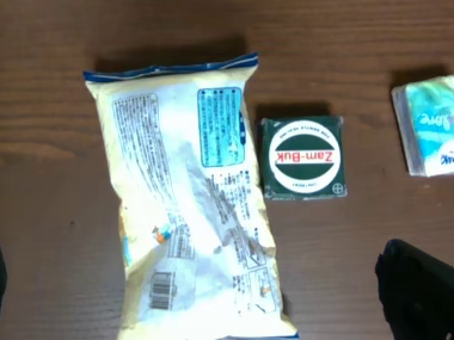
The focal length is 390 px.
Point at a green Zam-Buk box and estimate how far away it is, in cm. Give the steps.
Pixel: (302, 156)
Edge pixels: (262, 160), (343, 156)
Size in the image = √((343 - 262)² + (160 - 156)²) = 81 px
Actual size ≈ 6.2 cm
Distance = focal length × actual size / size in the image = 390 × 6.2 / 81 = 29.9 cm
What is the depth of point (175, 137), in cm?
28.8
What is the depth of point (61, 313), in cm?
31.0
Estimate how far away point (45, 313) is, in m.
0.310
